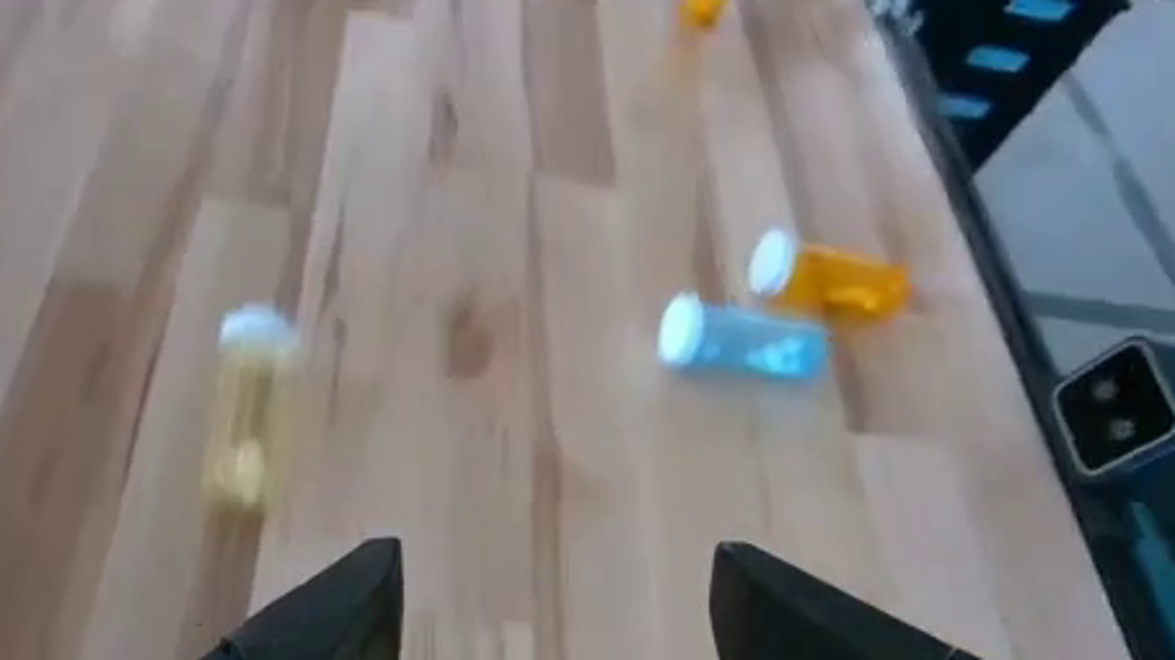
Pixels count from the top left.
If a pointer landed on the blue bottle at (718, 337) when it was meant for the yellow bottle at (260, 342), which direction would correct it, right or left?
left
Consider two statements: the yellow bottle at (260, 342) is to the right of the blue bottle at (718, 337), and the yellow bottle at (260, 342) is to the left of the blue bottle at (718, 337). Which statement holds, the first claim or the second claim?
the second claim
